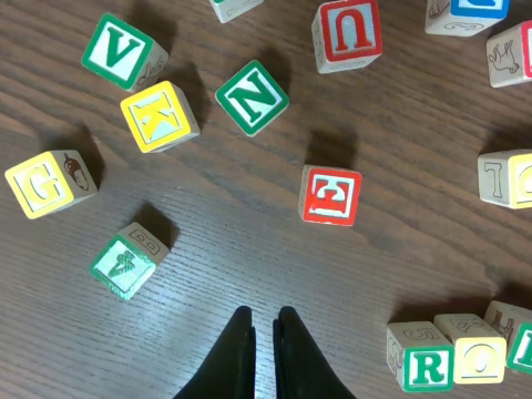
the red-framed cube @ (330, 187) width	0.031 m
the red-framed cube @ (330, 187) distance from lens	0.197 m
